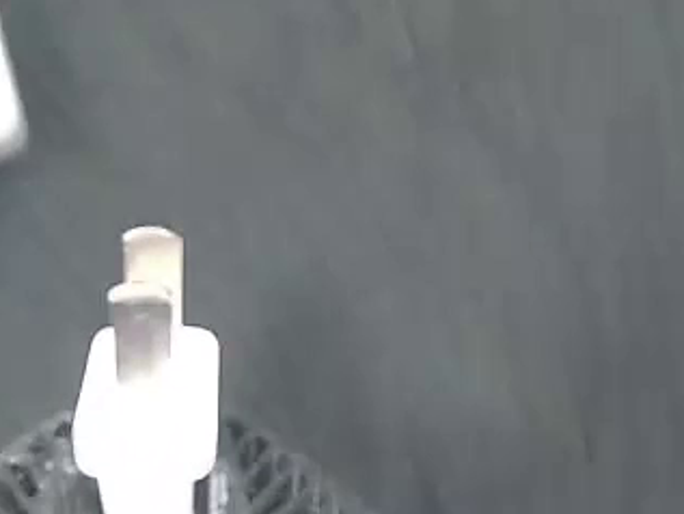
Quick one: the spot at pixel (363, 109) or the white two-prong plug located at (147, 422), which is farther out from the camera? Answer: Looks like the spot at pixel (363, 109).
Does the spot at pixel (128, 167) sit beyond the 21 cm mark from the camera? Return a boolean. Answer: false
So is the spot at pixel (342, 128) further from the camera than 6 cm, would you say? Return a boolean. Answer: true
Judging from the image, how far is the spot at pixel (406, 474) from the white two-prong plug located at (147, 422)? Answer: 6.6 cm or so.
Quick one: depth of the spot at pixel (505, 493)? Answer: Depth: 17.0 cm.
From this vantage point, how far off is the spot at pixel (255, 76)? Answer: 15.0 cm.
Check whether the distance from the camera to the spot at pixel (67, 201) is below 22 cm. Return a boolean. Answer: true
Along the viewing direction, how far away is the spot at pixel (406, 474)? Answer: Close to 16.5 cm.
